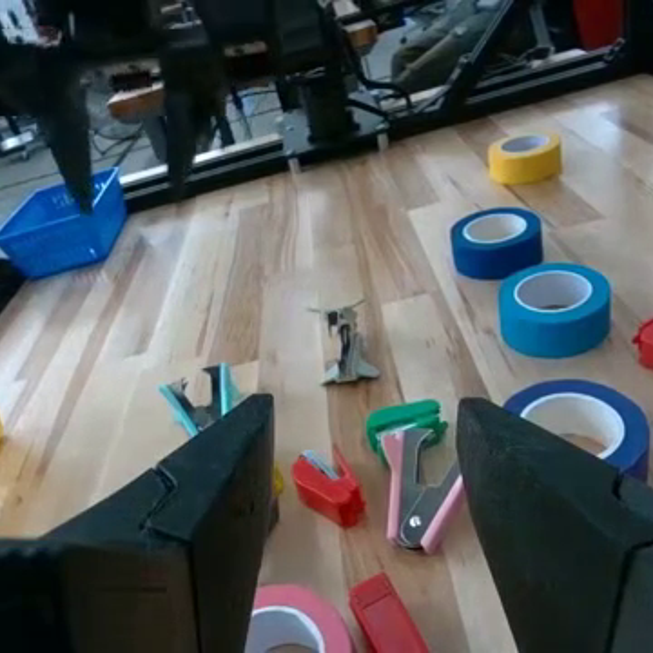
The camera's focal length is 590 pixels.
- To move the blue tape roll at (552, 296) farther from the middle of the picture, which way would it have to go, right or left?
- Right
- Which half of the frame is the worse place to drop a tool that must not touch the yellow tape at (526, 153), right or left?
- Right
